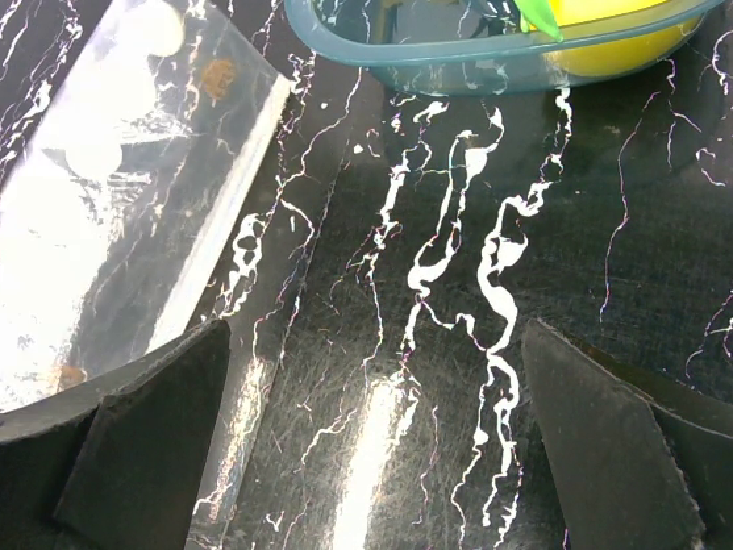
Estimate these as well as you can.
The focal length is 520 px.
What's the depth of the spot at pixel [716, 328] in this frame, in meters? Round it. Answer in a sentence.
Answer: From the viewpoint of this photo, the spot at pixel [716, 328] is 0.23 m away.
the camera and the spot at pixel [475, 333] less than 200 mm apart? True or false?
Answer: False.
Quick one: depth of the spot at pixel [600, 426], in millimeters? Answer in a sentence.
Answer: The z-distance from the camera to the spot at pixel [600, 426] is 97 mm.
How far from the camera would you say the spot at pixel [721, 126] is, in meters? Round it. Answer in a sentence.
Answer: The spot at pixel [721, 126] is at a depth of 0.25 m.
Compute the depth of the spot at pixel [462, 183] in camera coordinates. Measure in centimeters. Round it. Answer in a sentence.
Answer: The camera is separated from the spot at pixel [462, 183] by 30 cm.
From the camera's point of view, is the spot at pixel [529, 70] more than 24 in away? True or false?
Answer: False.
